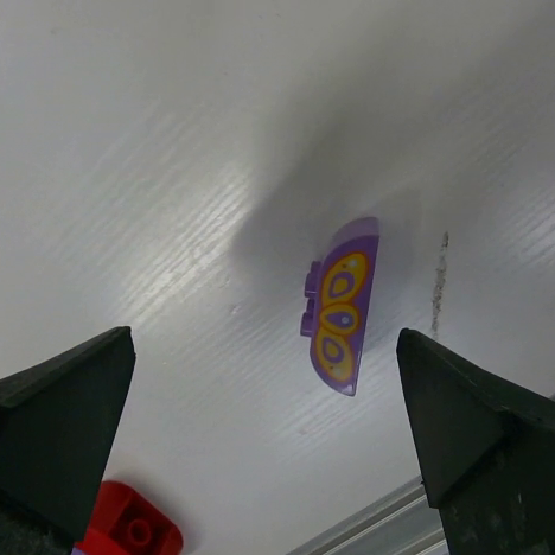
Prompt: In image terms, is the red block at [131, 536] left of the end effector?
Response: yes

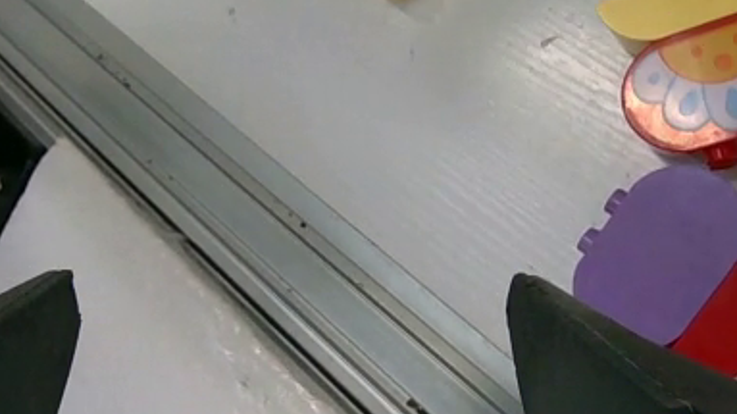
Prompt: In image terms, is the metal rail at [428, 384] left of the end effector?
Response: no

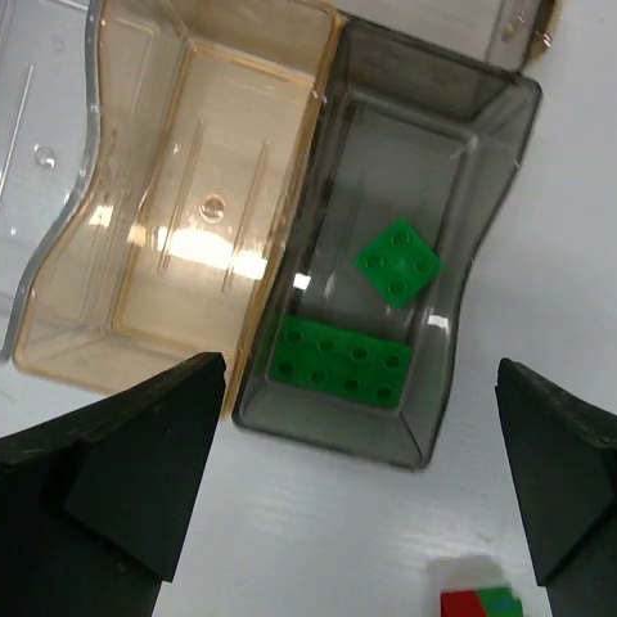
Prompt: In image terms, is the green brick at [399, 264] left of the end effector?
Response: no

